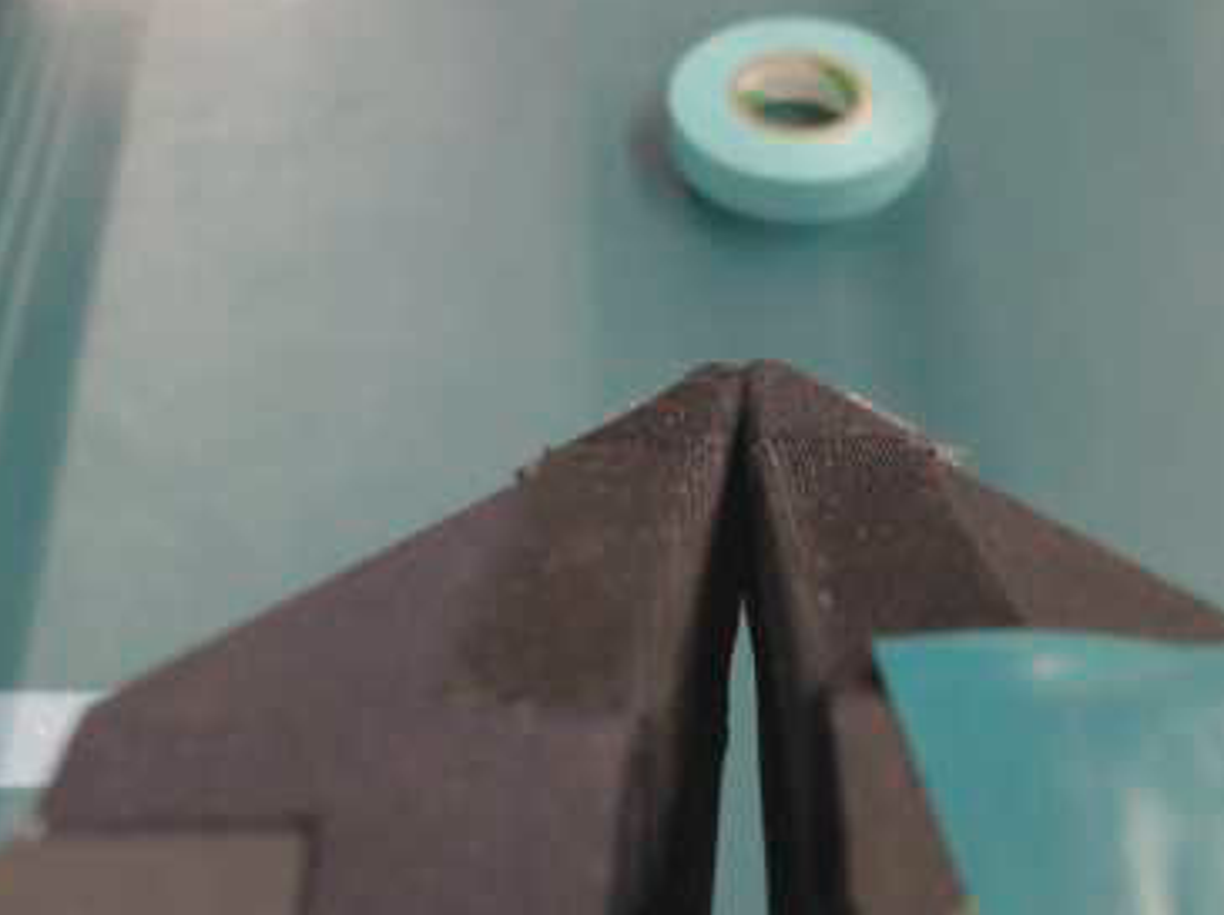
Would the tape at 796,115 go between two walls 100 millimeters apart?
Yep
